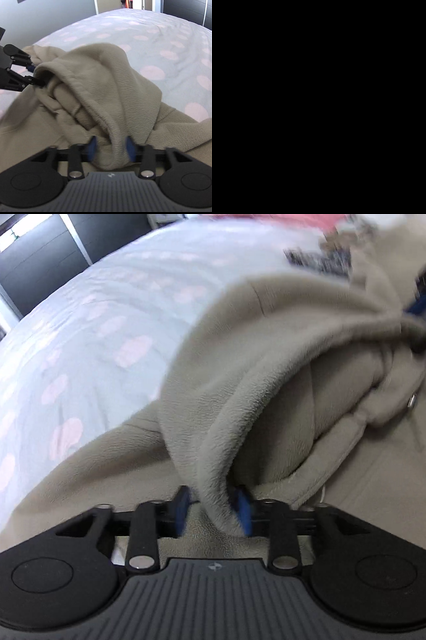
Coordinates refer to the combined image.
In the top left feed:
Estimate the distance that separates the beige fleece hooded sweatshirt near column 114, row 91 and point column 105, row 85. I need it in millimeters. Roughly is fine. Write numbers in words.
Sixteen millimetres.
distance camera the beige fleece hooded sweatshirt near column 114, row 91
I need it in millimeters. Roughly is fine. Write numbers in words.
One hundred sixty-two millimetres.
depth of point column 28, row 112
I need it in millimeters. Roughly is fine. Write numbers in words.
Two hundred forty-eight millimetres.
